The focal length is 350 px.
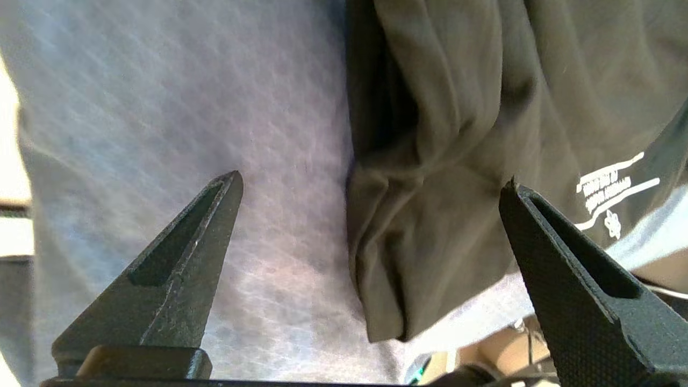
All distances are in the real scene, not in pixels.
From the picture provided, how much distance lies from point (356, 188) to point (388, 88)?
0.139 feet

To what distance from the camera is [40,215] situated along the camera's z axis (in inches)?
5.13

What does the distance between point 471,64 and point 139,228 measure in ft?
0.434

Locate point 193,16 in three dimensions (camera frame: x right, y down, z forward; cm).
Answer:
(-5.2, -6.3, 12.0)

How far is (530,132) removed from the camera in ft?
0.493

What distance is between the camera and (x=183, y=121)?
127 millimetres

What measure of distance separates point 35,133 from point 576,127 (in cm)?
25.1

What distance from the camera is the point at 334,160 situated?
0.148 metres

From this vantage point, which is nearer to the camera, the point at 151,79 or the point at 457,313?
the point at 151,79

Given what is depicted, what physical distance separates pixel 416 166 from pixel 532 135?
64 mm

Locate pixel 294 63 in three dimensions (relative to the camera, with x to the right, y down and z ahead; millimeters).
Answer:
(-19, -52, 134)

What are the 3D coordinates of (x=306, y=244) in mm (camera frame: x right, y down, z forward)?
(-16, 20, 152)

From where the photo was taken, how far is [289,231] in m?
0.147

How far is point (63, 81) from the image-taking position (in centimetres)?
11.9

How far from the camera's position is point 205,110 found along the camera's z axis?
0.421ft

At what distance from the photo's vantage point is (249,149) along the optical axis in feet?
0.444

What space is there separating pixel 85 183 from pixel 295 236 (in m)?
0.081

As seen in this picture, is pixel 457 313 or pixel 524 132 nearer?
pixel 524 132

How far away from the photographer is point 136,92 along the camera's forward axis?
0.402 ft

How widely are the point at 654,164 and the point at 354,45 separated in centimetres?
27.7
